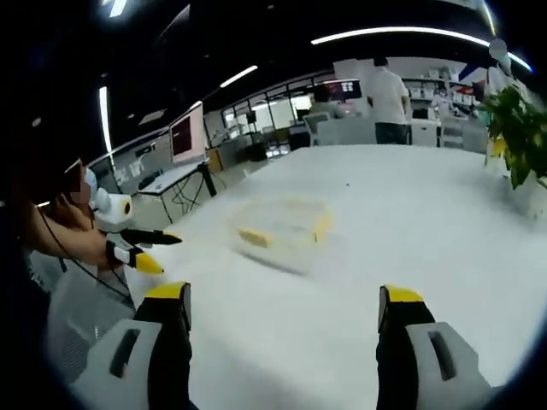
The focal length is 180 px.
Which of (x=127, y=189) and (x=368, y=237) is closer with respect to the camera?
(x=368, y=237)

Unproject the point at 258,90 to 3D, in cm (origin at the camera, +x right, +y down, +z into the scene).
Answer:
(-68.5, -362.9, 474.8)

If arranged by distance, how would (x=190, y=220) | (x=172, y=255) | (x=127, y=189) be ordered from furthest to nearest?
1. (x=127, y=189)
2. (x=190, y=220)
3. (x=172, y=255)

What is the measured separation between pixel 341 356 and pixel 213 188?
0.925 m

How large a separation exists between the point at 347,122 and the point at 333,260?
4.212 ft

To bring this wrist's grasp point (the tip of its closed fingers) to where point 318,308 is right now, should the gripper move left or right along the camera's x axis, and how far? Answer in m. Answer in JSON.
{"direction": "right", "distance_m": 0.037}

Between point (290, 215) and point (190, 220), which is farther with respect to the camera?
point (190, 220)

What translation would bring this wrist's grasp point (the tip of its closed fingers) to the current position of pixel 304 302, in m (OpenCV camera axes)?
(0.021, 0.073, 0.092)

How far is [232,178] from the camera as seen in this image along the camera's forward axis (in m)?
4.009

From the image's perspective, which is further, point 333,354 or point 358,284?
point 358,284

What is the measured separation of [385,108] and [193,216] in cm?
257.4

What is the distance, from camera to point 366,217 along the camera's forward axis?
34.9 centimetres

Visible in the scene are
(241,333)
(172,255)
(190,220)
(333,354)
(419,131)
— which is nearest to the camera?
(333,354)

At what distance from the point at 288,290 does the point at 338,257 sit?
0.097 m

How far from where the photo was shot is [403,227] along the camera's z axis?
28.8cm

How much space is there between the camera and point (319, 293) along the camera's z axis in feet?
0.744

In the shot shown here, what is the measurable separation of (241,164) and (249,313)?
5072mm

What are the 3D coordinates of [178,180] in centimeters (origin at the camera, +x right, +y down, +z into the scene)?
(-36.8, -9.9, 57.4)

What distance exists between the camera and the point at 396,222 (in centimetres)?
30.8

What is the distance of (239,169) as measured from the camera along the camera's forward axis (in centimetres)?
450.4

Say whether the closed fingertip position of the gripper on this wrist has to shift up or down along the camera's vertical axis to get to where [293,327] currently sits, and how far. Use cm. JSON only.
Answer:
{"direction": "down", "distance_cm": 9.3}

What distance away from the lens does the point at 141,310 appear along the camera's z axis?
60mm

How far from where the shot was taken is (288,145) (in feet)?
16.111

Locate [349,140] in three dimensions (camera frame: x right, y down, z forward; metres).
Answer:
(0.521, -0.514, 1.245)

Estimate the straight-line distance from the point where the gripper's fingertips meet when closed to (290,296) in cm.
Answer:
12.8

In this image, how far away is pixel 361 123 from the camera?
1.201m

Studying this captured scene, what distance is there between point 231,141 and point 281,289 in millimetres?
5184
